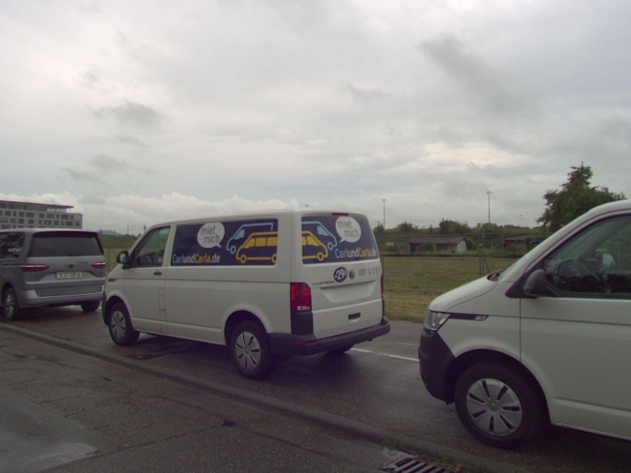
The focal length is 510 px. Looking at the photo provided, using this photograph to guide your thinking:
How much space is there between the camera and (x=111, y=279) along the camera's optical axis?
315 inches

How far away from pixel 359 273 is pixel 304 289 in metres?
0.96

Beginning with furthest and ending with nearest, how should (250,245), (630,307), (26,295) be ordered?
(26,295)
(250,245)
(630,307)

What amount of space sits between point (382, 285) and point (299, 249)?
5.19 feet

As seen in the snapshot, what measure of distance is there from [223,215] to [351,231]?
1618mm

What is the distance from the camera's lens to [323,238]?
584 centimetres

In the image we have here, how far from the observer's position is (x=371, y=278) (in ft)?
21.4

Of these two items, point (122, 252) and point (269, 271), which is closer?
point (269, 271)

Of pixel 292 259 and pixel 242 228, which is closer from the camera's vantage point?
pixel 292 259

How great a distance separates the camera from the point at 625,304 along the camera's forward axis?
3534 millimetres

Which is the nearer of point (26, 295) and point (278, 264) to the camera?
point (278, 264)

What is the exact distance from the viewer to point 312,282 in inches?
223

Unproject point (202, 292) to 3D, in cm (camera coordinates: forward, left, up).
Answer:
(646, 144, -69)

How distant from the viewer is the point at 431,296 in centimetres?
477

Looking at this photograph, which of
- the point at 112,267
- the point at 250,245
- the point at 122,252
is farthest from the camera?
the point at 112,267

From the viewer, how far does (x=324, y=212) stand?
236 inches

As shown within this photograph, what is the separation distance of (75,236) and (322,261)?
289 inches

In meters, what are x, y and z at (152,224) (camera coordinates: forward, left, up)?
(7.52, 2.42, 0.18)

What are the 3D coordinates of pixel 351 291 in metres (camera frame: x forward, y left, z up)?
(6.15, -0.42, -0.64)

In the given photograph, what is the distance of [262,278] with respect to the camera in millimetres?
5844

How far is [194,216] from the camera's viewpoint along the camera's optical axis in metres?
6.86

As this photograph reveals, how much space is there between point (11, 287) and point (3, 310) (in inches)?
20.7

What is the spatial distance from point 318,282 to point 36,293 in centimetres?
723
